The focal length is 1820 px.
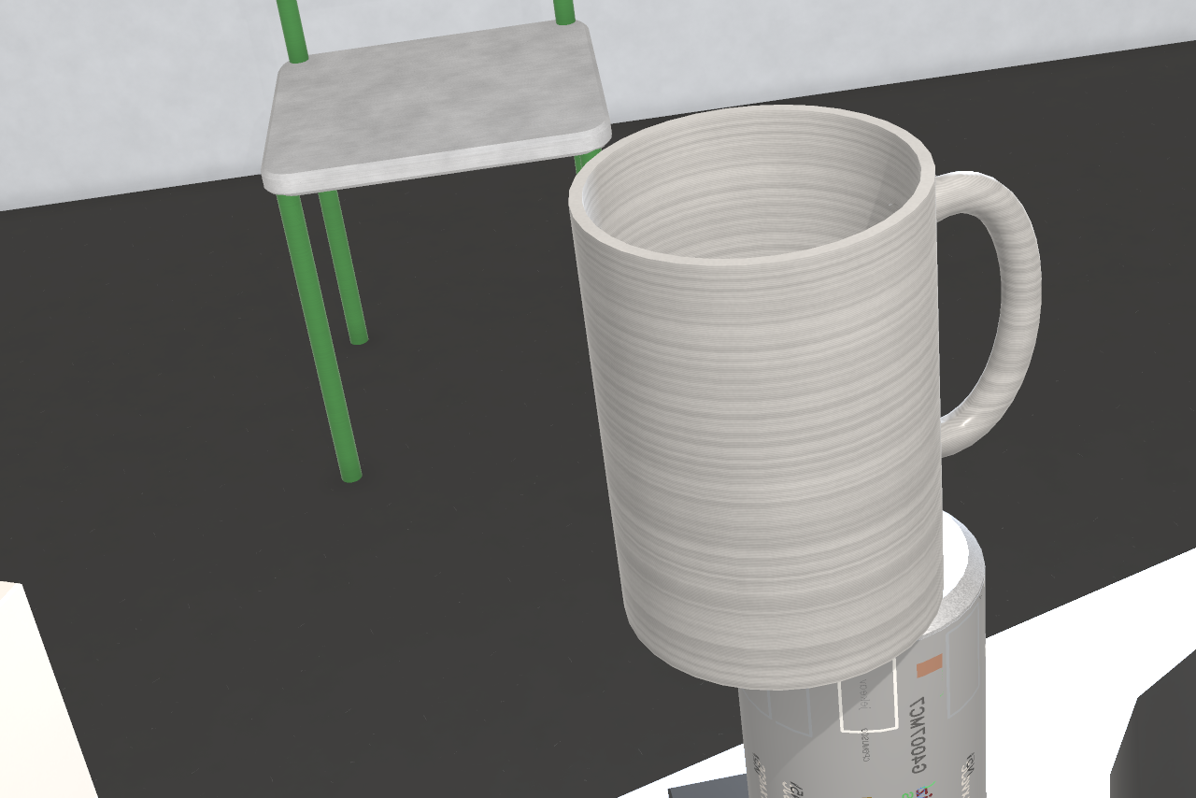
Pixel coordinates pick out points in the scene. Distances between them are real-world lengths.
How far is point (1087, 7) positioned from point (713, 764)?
287.1 centimetres

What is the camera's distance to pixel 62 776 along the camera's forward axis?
1.580 ft

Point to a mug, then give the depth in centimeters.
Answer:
(783, 382), 38.2 centimeters

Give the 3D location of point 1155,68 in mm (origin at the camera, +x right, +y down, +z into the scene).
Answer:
(1019, -604, 3327)

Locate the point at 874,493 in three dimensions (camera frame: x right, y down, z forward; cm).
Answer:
(6.1, 2.1, 40.4)

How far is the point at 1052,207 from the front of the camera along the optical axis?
2.912m

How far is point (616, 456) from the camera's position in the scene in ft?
1.376

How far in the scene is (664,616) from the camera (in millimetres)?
431

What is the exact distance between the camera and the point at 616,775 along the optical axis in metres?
1.934

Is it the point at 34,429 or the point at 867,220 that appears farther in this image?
the point at 34,429

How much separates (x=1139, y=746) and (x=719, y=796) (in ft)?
1.088

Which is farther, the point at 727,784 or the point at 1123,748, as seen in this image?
the point at 727,784

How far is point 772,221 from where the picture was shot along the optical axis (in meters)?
0.448

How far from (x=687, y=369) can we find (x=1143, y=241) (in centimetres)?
254.4

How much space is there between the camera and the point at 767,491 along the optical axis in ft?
1.303

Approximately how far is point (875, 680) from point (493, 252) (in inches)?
101.98

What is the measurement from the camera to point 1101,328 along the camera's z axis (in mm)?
2584

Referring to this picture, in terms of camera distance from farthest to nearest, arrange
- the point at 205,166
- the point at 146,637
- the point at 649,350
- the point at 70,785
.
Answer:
the point at 205,166, the point at 146,637, the point at 70,785, the point at 649,350
